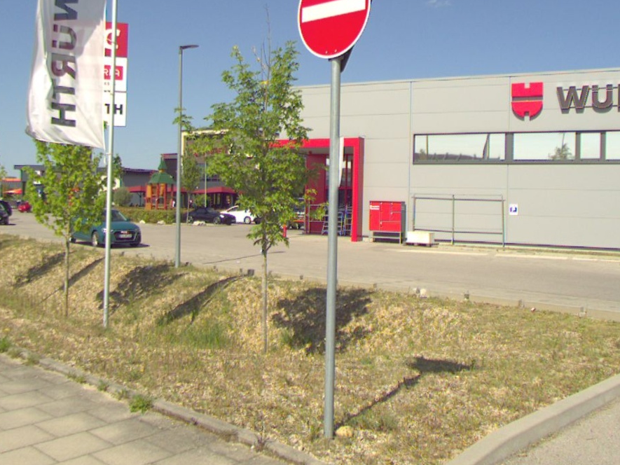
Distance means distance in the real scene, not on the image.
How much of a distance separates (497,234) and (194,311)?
632 inches

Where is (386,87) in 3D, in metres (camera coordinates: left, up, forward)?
(-3.24, 5.99, 29.60)

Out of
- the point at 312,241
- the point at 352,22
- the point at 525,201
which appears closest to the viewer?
the point at 352,22

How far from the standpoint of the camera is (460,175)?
28.4 meters

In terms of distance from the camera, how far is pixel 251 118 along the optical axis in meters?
10.2

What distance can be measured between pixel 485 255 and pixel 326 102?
35.5 feet

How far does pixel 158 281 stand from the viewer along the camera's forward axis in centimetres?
1782

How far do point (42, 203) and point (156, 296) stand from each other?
3558mm

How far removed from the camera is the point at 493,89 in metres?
27.7

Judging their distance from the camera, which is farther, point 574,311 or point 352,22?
point 574,311

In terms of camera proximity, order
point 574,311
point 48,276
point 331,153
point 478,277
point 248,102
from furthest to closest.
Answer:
point 331,153 > point 48,276 > point 478,277 > point 574,311 > point 248,102

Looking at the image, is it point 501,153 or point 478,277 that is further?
point 501,153

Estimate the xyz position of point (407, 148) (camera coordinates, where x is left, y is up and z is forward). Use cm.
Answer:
(-407, 341, 2931)

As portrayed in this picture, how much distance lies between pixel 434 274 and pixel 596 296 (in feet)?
14.4

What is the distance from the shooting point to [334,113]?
1207 inches

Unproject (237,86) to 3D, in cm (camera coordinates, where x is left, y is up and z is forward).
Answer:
(113, 218, 1064)

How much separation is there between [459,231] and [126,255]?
1353 centimetres

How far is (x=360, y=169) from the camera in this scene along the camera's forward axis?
29711 millimetres

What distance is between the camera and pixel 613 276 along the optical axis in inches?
705

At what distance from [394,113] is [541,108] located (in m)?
5.84

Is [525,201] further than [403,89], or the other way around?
[403,89]

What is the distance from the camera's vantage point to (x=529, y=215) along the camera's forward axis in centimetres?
2743

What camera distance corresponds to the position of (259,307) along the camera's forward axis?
579 inches
